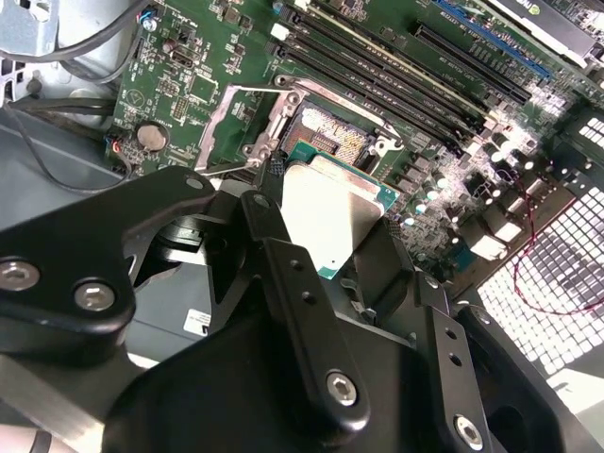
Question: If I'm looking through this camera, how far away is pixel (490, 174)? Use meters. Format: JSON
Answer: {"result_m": 0.282}

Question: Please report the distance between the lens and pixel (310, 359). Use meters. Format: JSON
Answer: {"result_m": 0.066}

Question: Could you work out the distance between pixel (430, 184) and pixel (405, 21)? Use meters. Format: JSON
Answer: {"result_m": 0.118}

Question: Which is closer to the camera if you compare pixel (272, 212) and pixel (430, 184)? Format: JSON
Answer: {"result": "pixel (272, 212)"}

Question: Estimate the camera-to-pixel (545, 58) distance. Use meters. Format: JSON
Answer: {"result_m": 0.231}

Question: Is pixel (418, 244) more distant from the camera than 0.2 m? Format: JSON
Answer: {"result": true}

